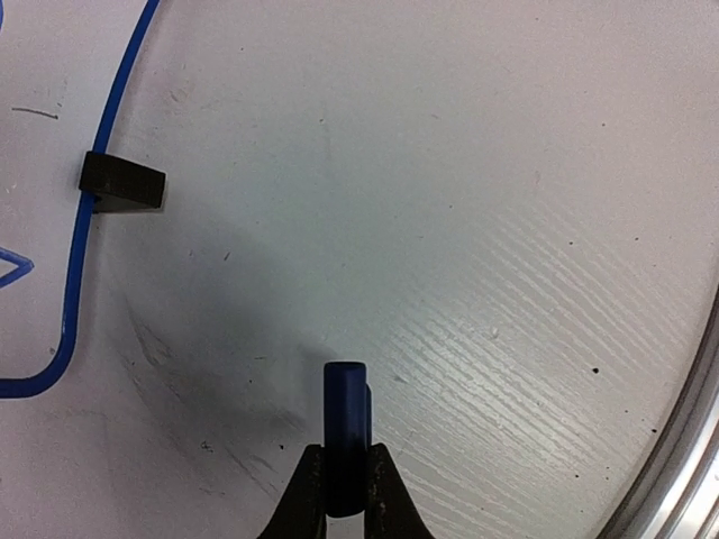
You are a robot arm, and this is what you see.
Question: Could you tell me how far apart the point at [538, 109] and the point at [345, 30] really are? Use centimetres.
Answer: My estimate is 8.9 cm.

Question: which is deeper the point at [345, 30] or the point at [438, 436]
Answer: Looks like the point at [345, 30].

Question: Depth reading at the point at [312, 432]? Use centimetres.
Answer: 11.5 cm from the camera.

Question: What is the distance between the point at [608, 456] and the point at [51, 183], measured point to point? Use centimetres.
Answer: Approximately 21.9 cm.

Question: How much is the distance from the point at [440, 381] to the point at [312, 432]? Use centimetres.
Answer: Best guess: 4.5 cm.

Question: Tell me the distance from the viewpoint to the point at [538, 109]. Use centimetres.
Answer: The depth is 13.8 cm.

